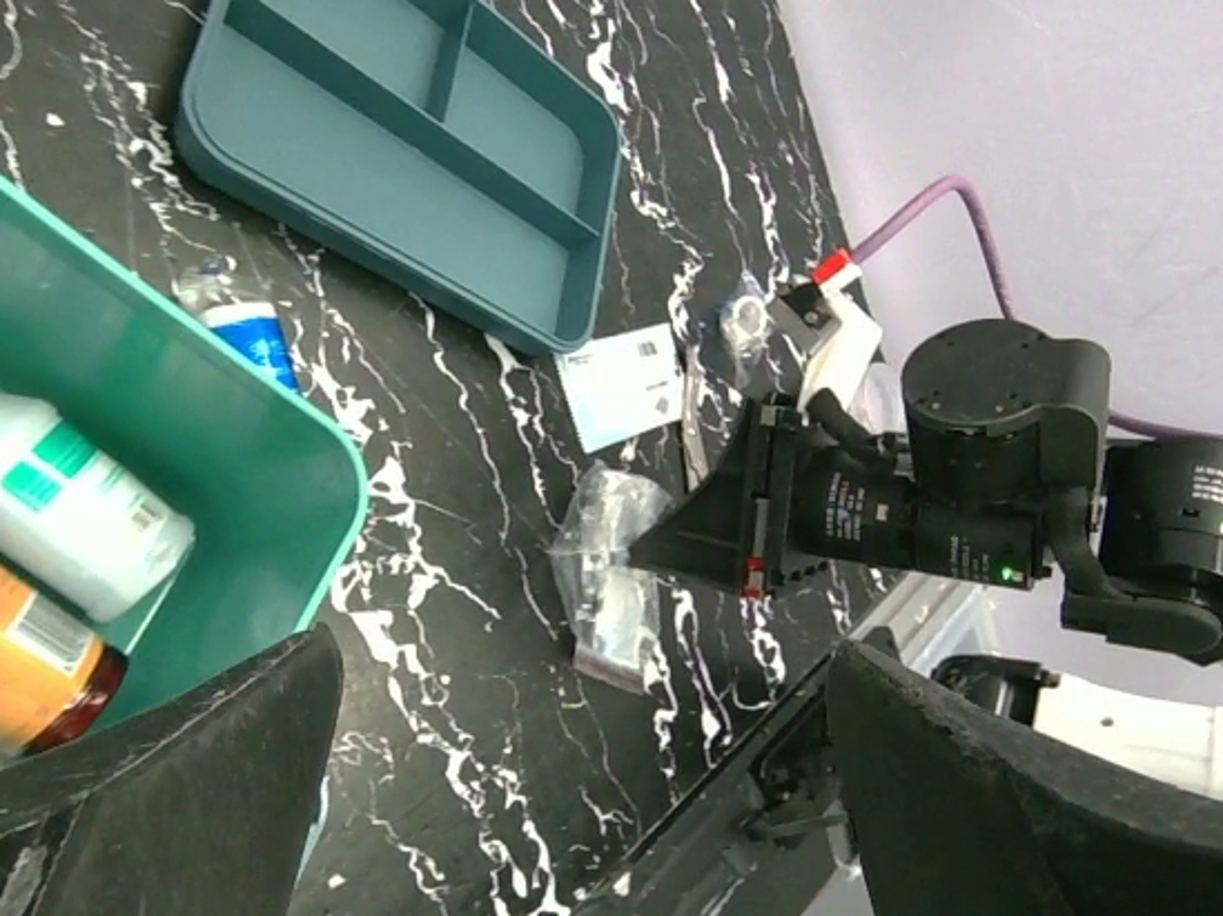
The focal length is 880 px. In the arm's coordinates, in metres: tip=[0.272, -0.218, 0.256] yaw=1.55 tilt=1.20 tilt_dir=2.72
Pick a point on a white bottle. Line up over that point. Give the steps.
White bottle: pixel (3, 464)
Going straight down, the gripper lands at: (161, 661)
Gap right in the image ≈ -0.053 m
Gap up in the image ≈ 0.058 m
Image right, in the arm's axes = (cos(yaw), sin(yaw)) = (cos(1.55), sin(1.55)) = (0.021, 1.000)
Image up, in the arm's axes = (-sin(yaw), cos(yaw)) = (-1.000, 0.021)
Move = gap right × image right + gap up × image up = -0.053 × (0.021, 1.000) + 0.058 × (-1.000, 0.021) = (-0.059, -0.052) m
Target = tip + move = (0.272, -0.218) + (-0.059, -0.052) = (0.213, -0.270) m
Distance to move = √((-0.059)² + (-0.052)²) = 0.079 m
Lined up to begin with (within 0.02 m)? 0.079 ≥ 0.02, so no
